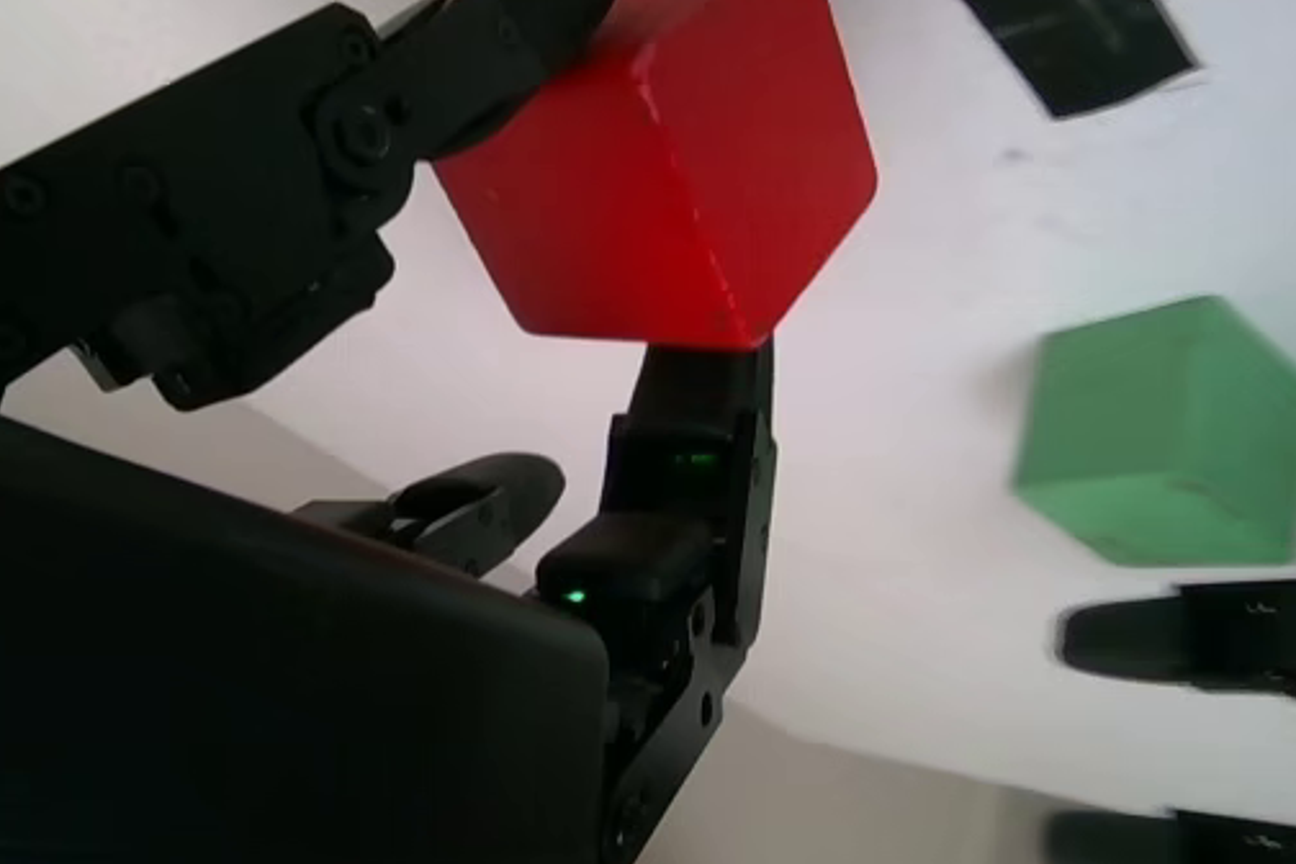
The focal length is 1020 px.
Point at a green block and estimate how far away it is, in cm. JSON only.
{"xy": [1163, 456], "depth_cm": 23.0}
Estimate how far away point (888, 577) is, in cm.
50.6
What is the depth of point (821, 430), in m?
0.39
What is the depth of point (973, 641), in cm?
54.1
